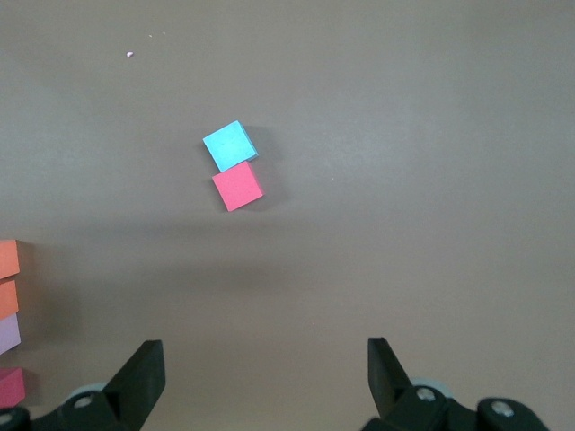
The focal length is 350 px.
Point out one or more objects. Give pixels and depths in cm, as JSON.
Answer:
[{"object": "light blue cube", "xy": [229, 145], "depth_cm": 52.8}, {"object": "loose red-pink cube", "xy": [237, 186], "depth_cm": 53.5}]

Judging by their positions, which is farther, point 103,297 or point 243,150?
point 103,297

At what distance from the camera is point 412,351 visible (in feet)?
2.04

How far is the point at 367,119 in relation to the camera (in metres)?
0.58

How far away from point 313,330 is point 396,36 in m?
0.52

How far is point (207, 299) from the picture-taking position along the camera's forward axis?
617mm

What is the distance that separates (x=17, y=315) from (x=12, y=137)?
318 mm

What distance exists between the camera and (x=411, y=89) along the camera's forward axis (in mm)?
569

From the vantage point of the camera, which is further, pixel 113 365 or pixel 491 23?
pixel 113 365

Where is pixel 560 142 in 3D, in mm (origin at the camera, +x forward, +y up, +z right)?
(575, 125, 452)

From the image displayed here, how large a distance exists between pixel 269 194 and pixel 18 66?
0.47 metres

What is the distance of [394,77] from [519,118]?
219 mm

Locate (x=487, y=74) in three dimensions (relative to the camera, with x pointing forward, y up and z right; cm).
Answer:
(56.4, 23.3, 32.4)

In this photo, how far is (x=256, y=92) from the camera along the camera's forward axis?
1.883ft

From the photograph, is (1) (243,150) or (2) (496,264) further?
(2) (496,264)

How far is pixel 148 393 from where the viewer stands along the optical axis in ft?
0.43

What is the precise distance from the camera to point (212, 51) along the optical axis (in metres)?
0.57

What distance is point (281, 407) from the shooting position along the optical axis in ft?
2.10
